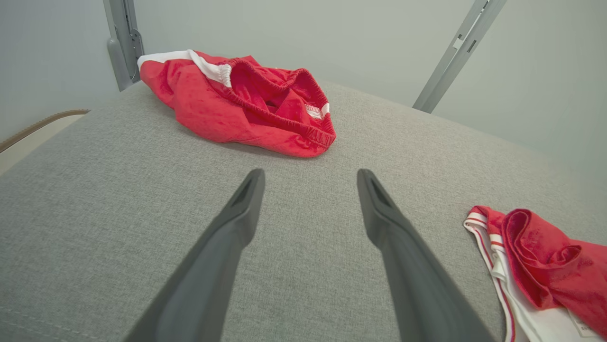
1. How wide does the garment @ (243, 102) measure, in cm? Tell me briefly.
The true width of the garment @ (243, 102) is 9.4 cm.
